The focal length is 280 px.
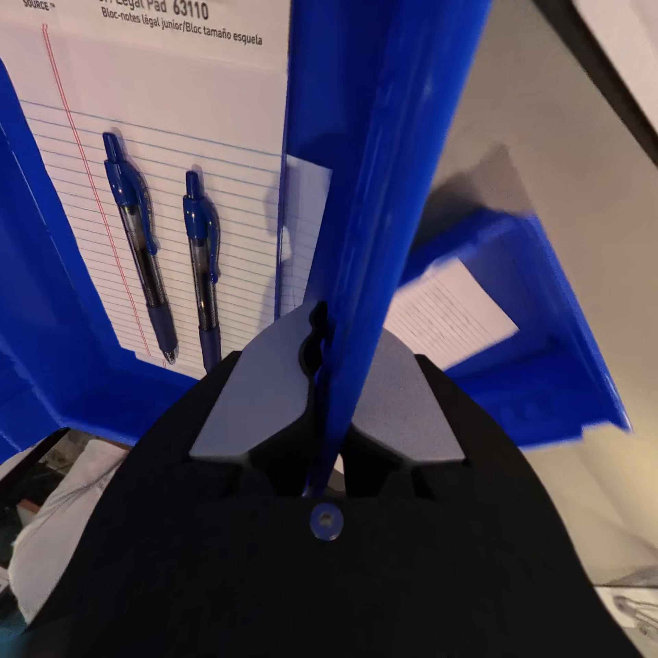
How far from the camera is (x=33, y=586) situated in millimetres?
462

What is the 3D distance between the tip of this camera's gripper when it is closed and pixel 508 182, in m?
0.217

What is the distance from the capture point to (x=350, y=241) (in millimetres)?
111

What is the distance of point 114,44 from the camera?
10.7 centimetres

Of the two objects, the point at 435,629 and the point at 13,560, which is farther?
the point at 13,560

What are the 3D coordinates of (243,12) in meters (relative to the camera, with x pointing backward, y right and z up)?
(-0.097, -0.030, 0.111)

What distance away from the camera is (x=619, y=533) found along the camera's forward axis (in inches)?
18.31

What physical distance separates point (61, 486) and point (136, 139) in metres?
0.773

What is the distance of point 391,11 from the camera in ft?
0.288

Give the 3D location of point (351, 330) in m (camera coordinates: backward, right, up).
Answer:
(-0.064, 0.005, 0.000)

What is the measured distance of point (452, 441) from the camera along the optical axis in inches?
2.62

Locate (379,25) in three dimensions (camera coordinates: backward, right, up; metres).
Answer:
(-0.091, 0.017, 0.100)

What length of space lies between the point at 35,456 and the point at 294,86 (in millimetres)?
894

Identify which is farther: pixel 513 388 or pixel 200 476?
pixel 513 388

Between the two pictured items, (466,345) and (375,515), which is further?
(466,345)

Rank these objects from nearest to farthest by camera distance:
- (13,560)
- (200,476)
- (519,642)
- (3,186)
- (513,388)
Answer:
(519,642) < (200,476) < (3,186) < (513,388) < (13,560)

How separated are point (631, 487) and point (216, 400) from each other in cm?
60.7

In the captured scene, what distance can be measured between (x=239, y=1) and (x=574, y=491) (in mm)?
652

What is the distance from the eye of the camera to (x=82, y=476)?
582 millimetres

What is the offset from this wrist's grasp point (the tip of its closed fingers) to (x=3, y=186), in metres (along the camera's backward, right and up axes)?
(-0.001, -0.169, 0.064)

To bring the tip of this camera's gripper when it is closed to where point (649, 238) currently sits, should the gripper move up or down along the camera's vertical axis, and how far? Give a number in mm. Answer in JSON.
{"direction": "up", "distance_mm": 67}

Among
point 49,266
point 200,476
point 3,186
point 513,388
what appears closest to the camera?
point 200,476

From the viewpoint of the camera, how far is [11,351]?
17.2 cm

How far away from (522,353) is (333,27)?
347mm

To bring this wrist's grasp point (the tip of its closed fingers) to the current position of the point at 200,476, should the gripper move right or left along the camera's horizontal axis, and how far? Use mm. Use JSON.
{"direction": "left", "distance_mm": 27}

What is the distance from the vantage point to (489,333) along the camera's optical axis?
0.321 m

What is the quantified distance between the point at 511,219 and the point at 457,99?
0.567ft
